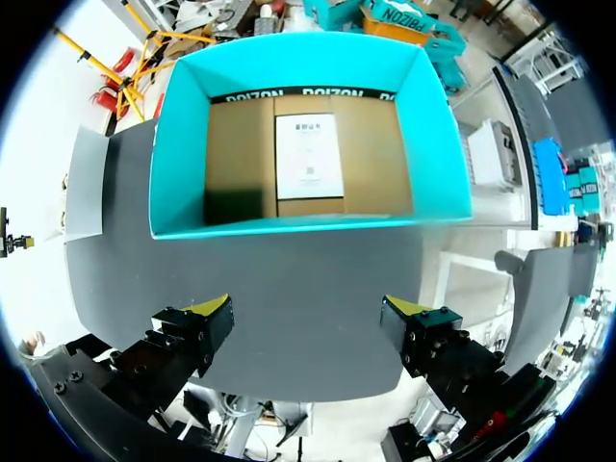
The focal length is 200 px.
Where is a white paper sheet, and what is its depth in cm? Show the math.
Location: (309, 155)
Opposite edges: (276, 157), (340, 155)
Span in pixels = sqrt((340 - 276)**2 + (157 - 155)**2) = 64 px
Real span ~ 11.4 cm
Depth = focal length * real span / span in pixels = 200 * 11.4 / 64 = 35.6 cm
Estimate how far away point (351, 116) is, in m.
0.34
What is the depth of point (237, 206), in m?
0.34
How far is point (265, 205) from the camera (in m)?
0.34
